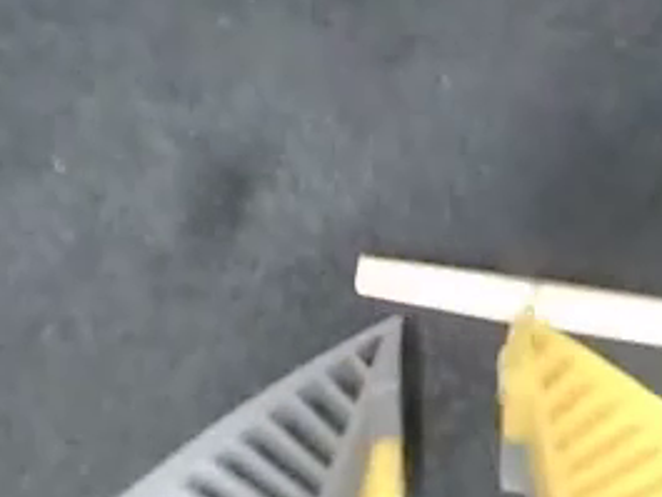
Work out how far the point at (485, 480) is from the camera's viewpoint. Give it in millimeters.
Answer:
183
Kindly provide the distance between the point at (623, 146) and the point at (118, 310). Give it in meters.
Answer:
0.077
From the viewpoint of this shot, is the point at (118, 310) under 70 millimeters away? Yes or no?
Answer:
no
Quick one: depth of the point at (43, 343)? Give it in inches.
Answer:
7.0
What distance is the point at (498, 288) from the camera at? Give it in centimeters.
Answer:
16.4
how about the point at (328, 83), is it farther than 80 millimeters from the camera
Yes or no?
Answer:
yes
